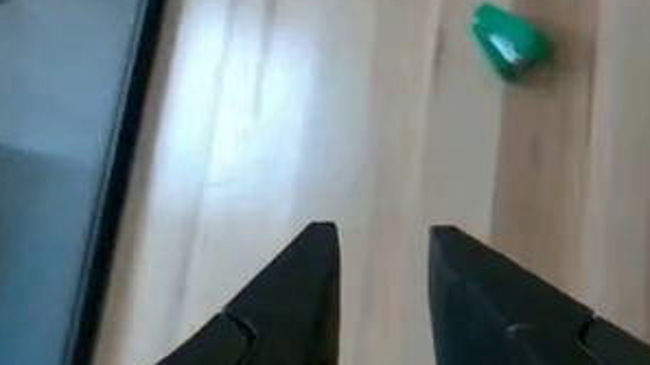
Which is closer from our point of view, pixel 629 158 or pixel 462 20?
pixel 629 158

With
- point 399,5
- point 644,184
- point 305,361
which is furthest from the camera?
point 399,5

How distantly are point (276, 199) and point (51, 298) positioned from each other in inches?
87.06

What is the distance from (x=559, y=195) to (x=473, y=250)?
226 millimetres

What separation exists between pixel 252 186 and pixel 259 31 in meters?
0.112

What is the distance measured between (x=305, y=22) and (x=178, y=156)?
141mm

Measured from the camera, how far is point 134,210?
1.768ft

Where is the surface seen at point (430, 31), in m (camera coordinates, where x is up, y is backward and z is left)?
(0.081, -0.378, -0.056)

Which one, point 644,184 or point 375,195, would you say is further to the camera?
point 375,195

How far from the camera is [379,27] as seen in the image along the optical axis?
1.327 feet

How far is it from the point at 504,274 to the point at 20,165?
10.030ft

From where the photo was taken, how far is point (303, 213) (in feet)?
1.358

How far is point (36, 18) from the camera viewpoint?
3193 mm

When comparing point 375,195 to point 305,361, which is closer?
point 305,361

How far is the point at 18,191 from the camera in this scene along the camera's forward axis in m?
2.820

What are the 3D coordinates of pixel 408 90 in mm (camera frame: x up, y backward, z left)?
(50, -379, -44)

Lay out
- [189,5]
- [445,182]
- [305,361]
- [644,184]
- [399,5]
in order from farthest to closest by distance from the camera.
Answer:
1. [189,5]
2. [399,5]
3. [445,182]
4. [644,184]
5. [305,361]

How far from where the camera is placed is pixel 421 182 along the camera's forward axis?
36.0 centimetres

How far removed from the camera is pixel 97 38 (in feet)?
8.902

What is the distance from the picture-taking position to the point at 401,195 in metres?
0.367

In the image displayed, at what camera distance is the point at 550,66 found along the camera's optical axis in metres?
0.323

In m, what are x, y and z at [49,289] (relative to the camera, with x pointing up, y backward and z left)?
(-0.365, -2.430, 0.945)
